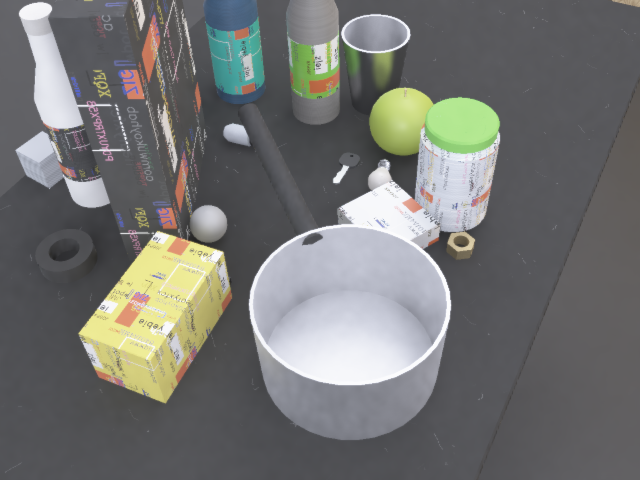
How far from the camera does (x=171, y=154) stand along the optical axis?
737 mm

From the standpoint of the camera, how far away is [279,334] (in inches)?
28.52

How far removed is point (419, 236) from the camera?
776 mm

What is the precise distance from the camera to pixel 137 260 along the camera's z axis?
0.703m

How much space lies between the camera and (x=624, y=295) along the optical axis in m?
1.502

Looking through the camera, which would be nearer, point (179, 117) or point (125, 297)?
point (125, 297)

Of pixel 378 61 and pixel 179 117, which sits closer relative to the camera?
pixel 179 117

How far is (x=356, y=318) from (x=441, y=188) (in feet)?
0.519

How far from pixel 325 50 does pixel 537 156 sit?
0.913 ft

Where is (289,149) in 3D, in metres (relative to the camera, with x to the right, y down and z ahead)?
(-0.037, -0.109, 0.910)

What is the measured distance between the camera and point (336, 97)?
92.7 centimetres

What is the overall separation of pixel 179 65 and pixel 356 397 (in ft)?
1.300

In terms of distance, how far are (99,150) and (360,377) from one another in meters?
0.315

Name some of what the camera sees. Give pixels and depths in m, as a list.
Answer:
- cup (374,65): 0.880 m
- box (158,316): 0.659 m

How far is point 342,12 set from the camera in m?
1.110

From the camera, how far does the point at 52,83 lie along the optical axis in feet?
2.420

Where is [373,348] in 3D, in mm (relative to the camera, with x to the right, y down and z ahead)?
(51, 102, 711)
